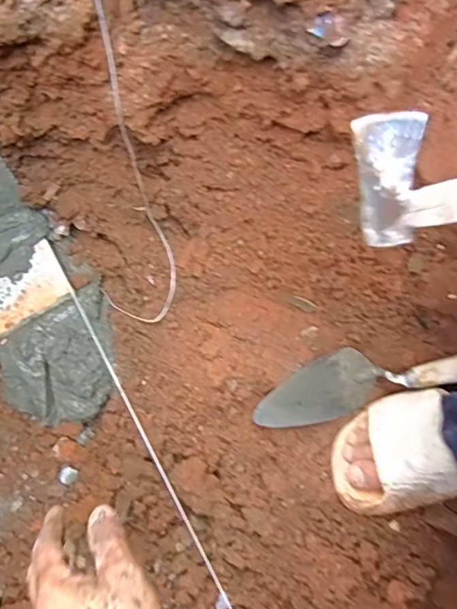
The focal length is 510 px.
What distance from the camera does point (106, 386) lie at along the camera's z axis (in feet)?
2.346

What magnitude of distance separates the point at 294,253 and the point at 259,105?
7.45 inches

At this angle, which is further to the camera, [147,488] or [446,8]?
[147,488]

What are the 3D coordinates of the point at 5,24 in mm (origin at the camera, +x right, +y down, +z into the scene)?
(-203, -254, 436)

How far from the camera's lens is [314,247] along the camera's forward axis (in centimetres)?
63.4

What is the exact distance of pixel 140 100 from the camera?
0.511m

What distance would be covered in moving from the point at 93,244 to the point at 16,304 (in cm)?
13.0

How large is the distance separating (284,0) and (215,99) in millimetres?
135

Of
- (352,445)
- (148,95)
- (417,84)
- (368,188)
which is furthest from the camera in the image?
(352,445)

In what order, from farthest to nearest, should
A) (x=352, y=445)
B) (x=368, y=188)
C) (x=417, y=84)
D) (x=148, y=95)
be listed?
1. (x=352, y=445)
2. (x=417, y=84)
3. (x=148, y=95)
4. (x=368, y=188)

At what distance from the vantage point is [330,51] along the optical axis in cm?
45.5

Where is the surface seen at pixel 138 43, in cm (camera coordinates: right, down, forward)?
(-9.1, -26.3, 48.8)

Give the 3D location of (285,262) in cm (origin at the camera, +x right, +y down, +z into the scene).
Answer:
(7.1, -5.5, 64.0)

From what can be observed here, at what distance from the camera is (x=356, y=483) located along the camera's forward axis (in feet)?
2.116

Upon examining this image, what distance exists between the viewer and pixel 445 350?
0.677 metres

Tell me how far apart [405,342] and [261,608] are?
1.215 feet

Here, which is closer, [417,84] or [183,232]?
[417,84]

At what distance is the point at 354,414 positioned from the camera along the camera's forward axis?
2.253ft

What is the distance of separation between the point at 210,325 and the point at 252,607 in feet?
1.126

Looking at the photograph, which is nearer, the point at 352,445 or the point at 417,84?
the point at 417,84

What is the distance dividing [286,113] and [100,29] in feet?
0.668

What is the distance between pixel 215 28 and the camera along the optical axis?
451 mm

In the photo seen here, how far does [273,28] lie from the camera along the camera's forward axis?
450mm
